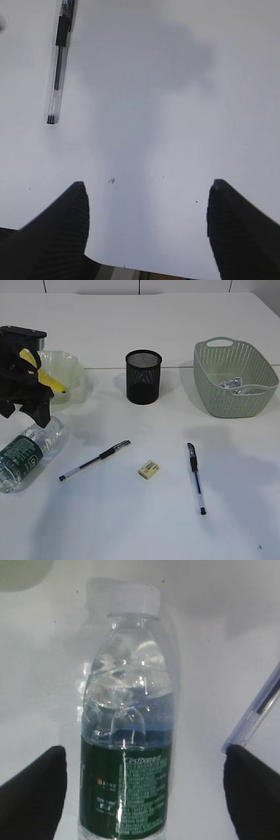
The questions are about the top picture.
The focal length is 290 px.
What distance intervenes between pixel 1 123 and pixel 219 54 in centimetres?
24.7

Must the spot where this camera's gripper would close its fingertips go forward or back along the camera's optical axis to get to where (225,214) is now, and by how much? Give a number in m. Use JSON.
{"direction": "back", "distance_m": 0.026}

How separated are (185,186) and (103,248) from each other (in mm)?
116

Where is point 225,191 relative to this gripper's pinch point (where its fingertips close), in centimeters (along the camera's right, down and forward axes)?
(2.8, -0.2, -1.8)

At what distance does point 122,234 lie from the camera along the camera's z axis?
1.070 ft

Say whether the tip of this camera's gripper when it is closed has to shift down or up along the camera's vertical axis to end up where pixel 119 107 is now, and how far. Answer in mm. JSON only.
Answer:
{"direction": "up", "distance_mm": 56}

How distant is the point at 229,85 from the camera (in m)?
0.292

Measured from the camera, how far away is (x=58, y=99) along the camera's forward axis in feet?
1.028

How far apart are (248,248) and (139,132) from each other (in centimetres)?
23.6

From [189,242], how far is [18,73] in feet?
0.862

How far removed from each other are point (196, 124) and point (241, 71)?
0.071m

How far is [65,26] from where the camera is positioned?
0.968ft

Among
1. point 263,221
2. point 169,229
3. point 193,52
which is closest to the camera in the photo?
point 263,221

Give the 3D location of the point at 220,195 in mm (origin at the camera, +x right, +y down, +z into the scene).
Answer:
(28, 20, 101)

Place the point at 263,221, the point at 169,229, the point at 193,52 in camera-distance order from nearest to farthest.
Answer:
the point at 263,221
the point at 193,52
the point at 169,229

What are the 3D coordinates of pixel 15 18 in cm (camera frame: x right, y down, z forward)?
(-13.2, -13.0, 30.7)

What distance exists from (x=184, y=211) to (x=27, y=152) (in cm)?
18.5

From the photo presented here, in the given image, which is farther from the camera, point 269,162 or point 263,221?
point 269,162

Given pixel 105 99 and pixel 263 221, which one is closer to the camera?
pixel 263 221

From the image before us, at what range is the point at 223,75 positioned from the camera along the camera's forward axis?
292 mm

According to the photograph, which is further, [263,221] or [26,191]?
[26,191]

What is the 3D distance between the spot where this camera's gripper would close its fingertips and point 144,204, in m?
0.204

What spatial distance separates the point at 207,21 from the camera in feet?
0.940

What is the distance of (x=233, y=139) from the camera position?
0.982 feet

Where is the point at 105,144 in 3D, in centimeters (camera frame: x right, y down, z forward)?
(-3.8, 0.5, 31.5)

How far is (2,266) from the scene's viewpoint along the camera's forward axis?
65mm

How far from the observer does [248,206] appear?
0.094 metres
